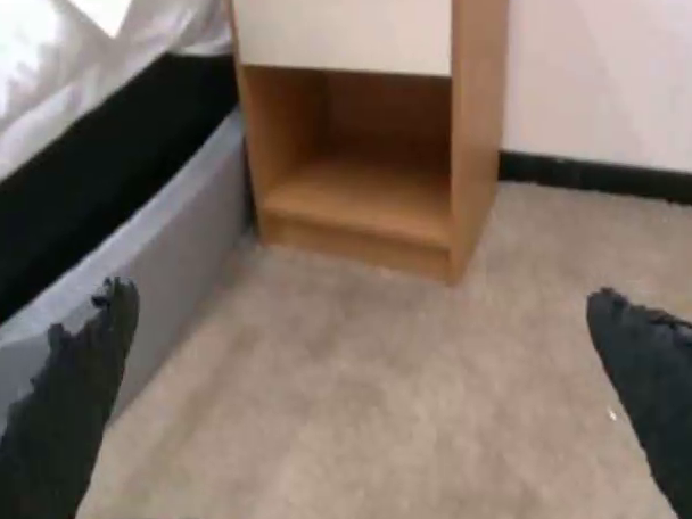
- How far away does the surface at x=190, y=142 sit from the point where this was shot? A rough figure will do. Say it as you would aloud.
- Ninety-three centimetres.
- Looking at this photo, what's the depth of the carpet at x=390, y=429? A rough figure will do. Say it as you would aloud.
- Seventy-four centimetres.
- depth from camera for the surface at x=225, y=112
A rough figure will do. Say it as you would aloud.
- One hundred one centimetres.
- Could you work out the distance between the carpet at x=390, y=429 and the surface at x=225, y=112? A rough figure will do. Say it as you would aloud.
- Fifty-four centimetres.
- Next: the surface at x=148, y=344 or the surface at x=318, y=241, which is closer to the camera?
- The surface at x=148, y=344.
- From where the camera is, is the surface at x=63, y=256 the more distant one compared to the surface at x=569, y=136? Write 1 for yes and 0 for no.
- 0
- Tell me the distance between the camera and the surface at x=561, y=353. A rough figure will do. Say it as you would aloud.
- Eighty-one centimetres.
